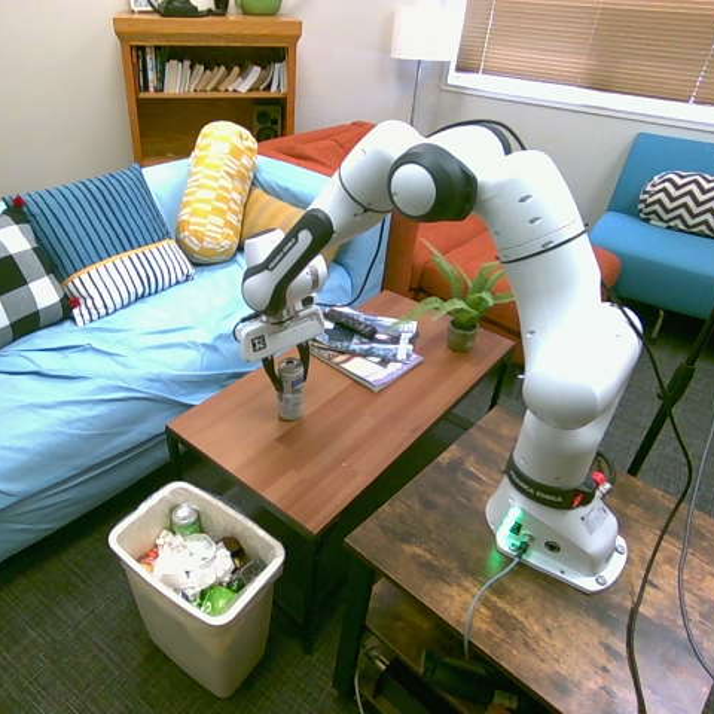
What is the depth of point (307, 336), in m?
1.282
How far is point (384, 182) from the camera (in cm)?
87.5
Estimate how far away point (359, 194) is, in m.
0.904
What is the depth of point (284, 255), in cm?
99.9
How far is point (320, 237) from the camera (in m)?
0.947
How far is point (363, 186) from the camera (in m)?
0.893
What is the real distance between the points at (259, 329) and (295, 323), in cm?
8.5
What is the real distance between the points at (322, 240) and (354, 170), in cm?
11.8
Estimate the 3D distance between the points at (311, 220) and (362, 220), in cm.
8.0
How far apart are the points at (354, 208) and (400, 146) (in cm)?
11.9
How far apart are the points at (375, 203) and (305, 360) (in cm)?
47.8
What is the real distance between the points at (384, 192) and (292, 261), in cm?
19.3
